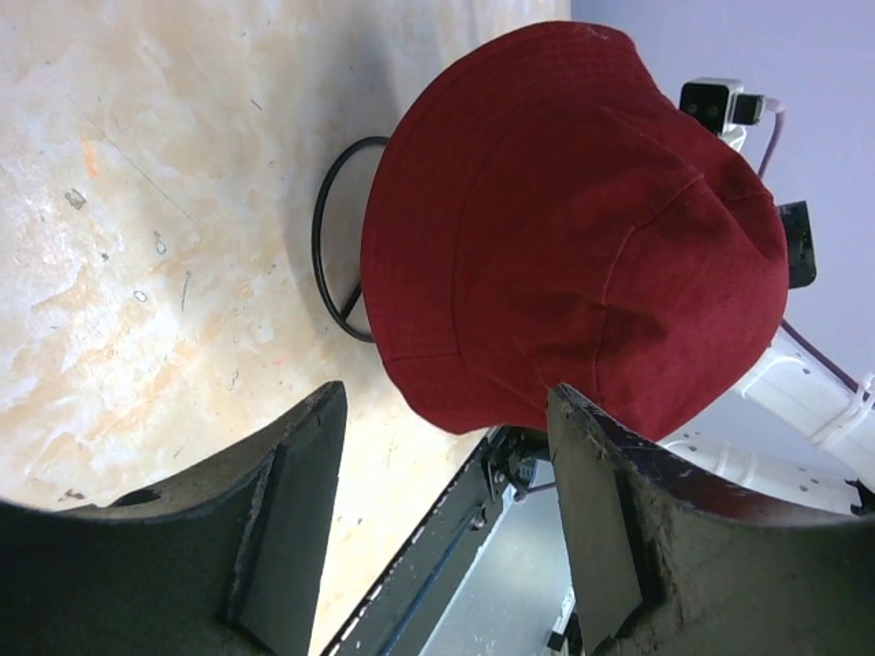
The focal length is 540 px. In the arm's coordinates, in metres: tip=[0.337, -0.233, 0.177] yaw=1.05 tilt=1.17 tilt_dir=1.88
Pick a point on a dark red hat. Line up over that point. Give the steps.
Dark red hat: at (563, 233)
Going straight down, the gripper lands at: (139, 349)
Gap right in the image ≈ 0.097 m
Gap up in the image ≈ 0.050 m
Image right, in the arm's axes = (cos(yaw), sin(yaw)) = (cos(1.05), sin(1.05)) = (0.498, 0.867)
Image up, in the arm's axes = (-sin(yaw), cos(yaw)) = (-0.867, 0.498)
Move = gap right × image right + gap up × image up = 0.097 × (0.498, 0.867) + 0.050 × (-0.867, 0.498) = (0.005, 0.109) m
Goal = tip + move = (0.337, -0.233) + (0.005, 0.109) = (0.342, -0.124) m
Distance to move = √(0.005² + 0.109²) = 0.109 m
Lined up before moving (within 0.02 m)? 0.109 ≥ 0.02, so no
